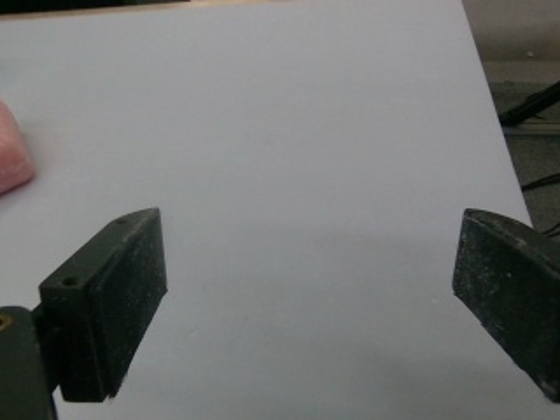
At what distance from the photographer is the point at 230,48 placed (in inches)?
13.07

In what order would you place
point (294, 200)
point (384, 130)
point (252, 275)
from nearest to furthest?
1. point (252, 275)
2. point (294, 200)
3. point (384, 130)

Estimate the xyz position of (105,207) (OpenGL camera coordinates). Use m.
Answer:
(-0.092, 0.001, -0.199)

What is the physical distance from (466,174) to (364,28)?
0.646ft

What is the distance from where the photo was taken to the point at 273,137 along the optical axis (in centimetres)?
22.5

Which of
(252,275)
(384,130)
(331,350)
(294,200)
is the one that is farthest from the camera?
(384,130)

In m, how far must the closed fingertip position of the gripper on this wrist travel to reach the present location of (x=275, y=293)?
0.05

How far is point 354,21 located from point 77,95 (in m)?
0.24

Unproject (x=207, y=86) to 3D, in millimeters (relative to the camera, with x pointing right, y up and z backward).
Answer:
(-54, 92, -284)

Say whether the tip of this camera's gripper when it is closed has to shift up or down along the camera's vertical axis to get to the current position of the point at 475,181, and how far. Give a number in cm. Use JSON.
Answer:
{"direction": "up", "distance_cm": 2.2}

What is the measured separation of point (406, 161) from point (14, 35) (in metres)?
0.49

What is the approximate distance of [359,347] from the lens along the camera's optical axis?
0.429 ft

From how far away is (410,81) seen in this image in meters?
0.25

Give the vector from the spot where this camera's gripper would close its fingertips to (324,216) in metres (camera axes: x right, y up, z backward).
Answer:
(0.012, 0.006, -0.063)

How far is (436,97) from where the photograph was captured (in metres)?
0.23

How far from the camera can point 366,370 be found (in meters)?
0.12

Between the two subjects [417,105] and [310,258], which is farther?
[417,105]

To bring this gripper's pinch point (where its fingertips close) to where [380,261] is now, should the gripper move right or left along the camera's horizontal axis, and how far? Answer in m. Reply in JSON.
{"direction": "right", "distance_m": 0.032}

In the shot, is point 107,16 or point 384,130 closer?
point 384,130

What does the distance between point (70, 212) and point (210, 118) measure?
0.10 m

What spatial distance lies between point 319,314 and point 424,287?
4.1 centimetres

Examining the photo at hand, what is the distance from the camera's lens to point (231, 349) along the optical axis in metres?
0.14

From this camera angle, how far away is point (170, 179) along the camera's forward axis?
209mm

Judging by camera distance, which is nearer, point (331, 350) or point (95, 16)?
point (331, 350)

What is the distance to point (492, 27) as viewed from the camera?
4.389 ft

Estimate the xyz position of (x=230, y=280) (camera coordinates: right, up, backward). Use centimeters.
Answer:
(-2.1, -2.9, -15.7)

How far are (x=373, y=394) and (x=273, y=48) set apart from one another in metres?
0.28
